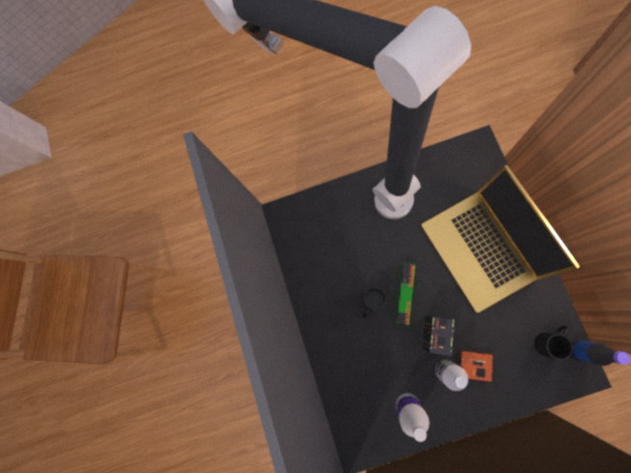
Question: Looking at this photo, would you say the box @ x=405, y=293 is nearer to the camera than the bottle @ x=412, y=416?
Answer: nope

Question: Estimate the camera's range to pixel x=569, y=238.
Answer: It's about 5.2 ft away.

Question: Quick one: the mug @ x=555, y=344 or pixel x=472, y=440, which is farther out from the camera?
Answer: Pixel x=472, y=440 sits farther back.

